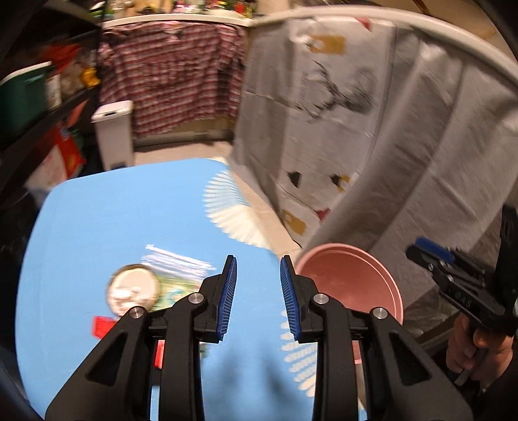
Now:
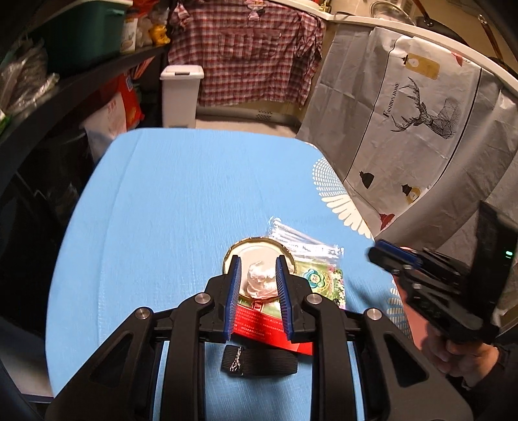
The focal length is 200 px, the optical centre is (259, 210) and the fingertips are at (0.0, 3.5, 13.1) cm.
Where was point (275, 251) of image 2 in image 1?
[144, 274]
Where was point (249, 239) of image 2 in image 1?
[125, 267]
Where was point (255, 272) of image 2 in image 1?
[116, 295]
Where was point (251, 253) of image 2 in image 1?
[125, 278]
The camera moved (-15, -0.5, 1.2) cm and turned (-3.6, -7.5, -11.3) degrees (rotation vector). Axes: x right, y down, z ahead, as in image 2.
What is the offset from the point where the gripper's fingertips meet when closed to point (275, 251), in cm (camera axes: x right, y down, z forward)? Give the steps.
In image 1: (144, 274)
Lens distortion: too large to triangulate
Estimated depth ≈ 22.8 cm
Right of the camera = (x − centre x) × depth / focal length = (275 − 259) × 22.8 / 200 = 1.8 cm
Down from the camera = (y − centre y) × depth / focal length = (251 − 210) × 22.8 / 200 = 4.7 cm
Offset = (right, down, depth) − fingertips = (1.8, 4.7, 22.8) − (0.0, 3.5, 13.1) = (1.8, 1.2, 9.7) cm
If I closed now, would that point be between the fingertips? no
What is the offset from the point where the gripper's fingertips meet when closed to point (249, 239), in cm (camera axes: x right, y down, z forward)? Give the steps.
In image 1: (125, 267)
Lens distortion: too large to triangulate
Estimated depth ≈ 23.4 cm
Right of the camera = (x − centre x) × depth / focal length = (249 − 259) × 23.4 / 200 = -1.2 cm
Down from the camera = (y − centre y) × depth / focal length = (239 − 210) × 23.4 / 200 = 3.4 cm
Offset = (right, down, depth) − fingertips = (-1.2, 3.4, 23.4) − (0.0, 3.5, 13.1) = (-1.2, -0.1, 10.3) cm
If I closed now, would that point be between the fingertips? no
